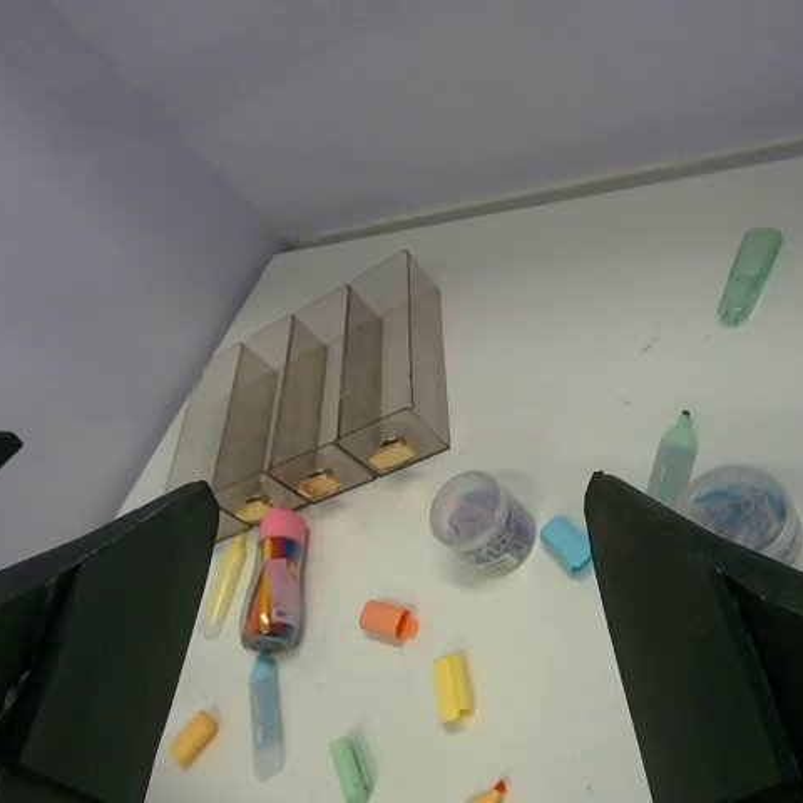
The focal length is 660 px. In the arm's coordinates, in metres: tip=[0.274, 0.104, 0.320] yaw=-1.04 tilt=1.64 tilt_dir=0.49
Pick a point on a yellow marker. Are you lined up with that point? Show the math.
Yellow marker: pixel (450, 670)
Going straight down, the gripper lands at: (736, 792)
Offset right in the image ≈ -0.154 m
Offset up in the image ≈ 0.091 m
Image right, in the arm's axes = (cos(yaw), sin(yaw)) = (cos(-1.04), sin(-1.04)) = (0.506, -0.862)
Image up, in the arm's axes = (-sin(yaw), cos(yaw)) = (0.862, 0.506)
Move = offset right · image right + offset up · image up = -0.154 · (0.506, -0.862) + 0.091 · (0.862, 0.506) = (0.001, 0.179) m
Target = tip + move = (0.274, 0.104) + (0.001, 0.179) = (0.275, 0.283) m
Length of the move = √(0.001² + 0.179²) = 0.179 m
Lined up (within 0.02 m)? 0.179 ≥ 0.02, so no
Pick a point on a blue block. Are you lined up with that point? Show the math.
Blue block: pixel (562, 539)
Going straight down, the gripper lands at: (736, 792)
Offset right in the image ≈ -0.059 m
Offset up in the image ≈ 0.158 m
Image right, in the arm's axes = (cos(yaw), sin(yaw)) = (cos(-1.04), sin(-1.04)) = (0.506, -0.862)
Image up, in the arm's axes = (-sin(yaw), cos(yaw)) = (0.862, 0.506)
Move = offset right · image right + offset up · image up = -0.059 · (0.506, -0.862) + 0.158 · (0.862, 0.506) = (0.106, 0.131) m
Target = tip + move = (0.274, 0.104) + (0.106, 0.131) = (0.380, 0.235) m
Length of the move = √(0.106² + 0.131²) = 0.169 m
Lined up (within 0.02 m)? 0.169 ≥ 0.02, so no
